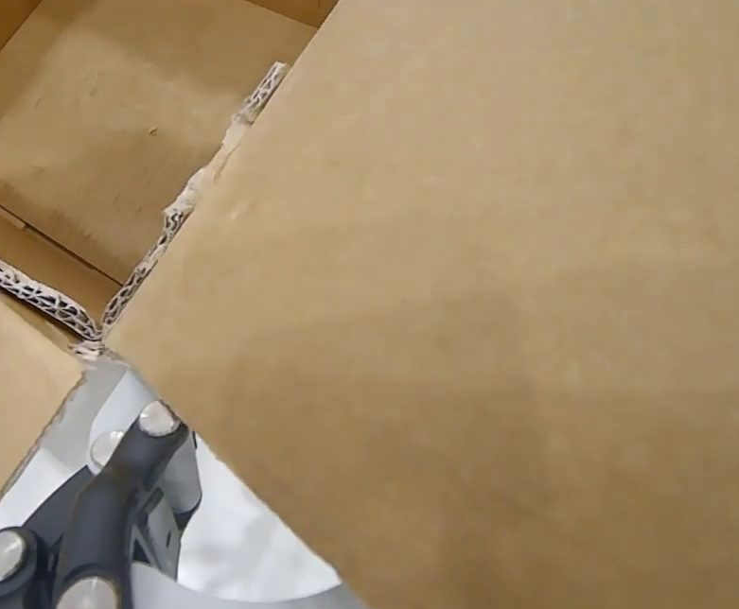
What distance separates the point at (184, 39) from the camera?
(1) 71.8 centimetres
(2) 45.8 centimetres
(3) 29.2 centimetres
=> 3
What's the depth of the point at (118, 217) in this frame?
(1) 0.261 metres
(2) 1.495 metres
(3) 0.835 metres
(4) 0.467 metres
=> 1
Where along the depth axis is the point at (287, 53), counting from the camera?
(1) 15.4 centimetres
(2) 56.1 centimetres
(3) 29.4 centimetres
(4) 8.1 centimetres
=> 3
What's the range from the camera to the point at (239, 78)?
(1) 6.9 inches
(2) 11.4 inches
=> 2
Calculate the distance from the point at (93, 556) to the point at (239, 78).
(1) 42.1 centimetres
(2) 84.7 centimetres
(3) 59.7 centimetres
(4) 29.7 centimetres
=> 4
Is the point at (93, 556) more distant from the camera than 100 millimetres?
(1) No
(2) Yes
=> 1
